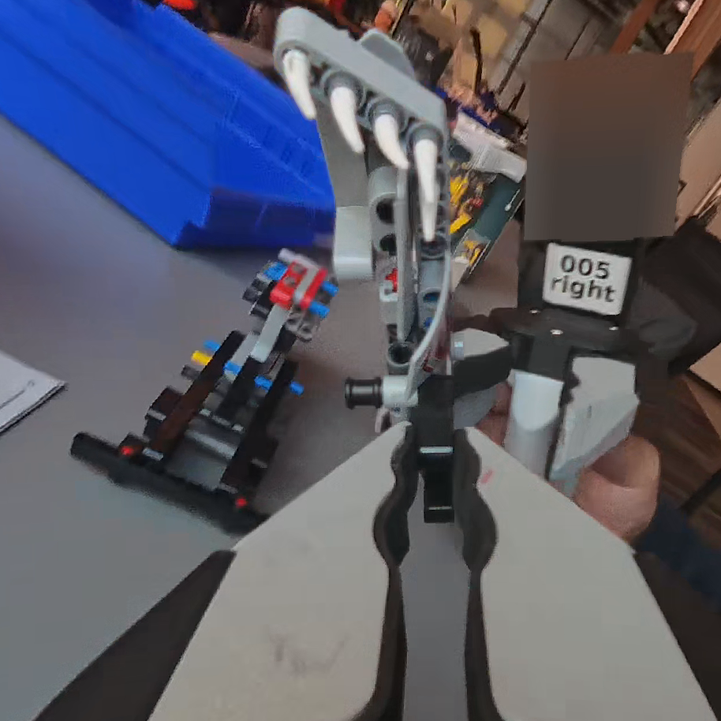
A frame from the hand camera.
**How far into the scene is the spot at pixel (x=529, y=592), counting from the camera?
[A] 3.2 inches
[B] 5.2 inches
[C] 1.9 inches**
[A] 3.2 inches

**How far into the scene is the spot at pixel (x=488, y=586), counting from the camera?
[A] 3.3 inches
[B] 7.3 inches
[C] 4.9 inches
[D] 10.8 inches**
[A] 3.3 inches

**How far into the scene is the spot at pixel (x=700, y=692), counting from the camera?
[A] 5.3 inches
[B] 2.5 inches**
[B] 2.5 inches

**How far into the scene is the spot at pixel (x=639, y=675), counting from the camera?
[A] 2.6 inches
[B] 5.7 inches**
[A] 2.6 inches

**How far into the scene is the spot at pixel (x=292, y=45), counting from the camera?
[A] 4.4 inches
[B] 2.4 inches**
[A] 4.4 inches

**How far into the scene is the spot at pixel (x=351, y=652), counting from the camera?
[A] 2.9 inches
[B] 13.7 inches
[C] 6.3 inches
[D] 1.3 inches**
[A] 2.9 inches

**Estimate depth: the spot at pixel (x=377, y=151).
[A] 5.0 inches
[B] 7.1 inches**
[A] 5.0 inches

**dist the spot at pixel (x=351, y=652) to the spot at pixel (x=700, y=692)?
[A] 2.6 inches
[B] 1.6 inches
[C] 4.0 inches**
[B] 1.6 inches

